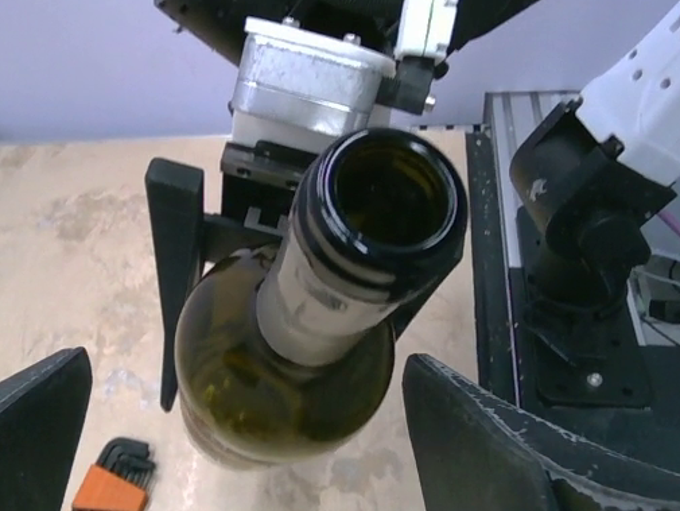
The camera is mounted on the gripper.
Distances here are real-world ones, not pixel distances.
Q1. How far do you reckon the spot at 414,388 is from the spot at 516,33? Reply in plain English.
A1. approx 0.584 meters

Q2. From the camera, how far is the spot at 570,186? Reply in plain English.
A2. 0.365 meters.

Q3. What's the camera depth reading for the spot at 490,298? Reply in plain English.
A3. The camera is 0.485 meters from the spot at 490,298.

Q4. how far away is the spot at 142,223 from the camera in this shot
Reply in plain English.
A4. The depth is 0.593 meters.

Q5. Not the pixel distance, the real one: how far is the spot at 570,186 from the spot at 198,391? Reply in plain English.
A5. Best guess: 0.273 meters.

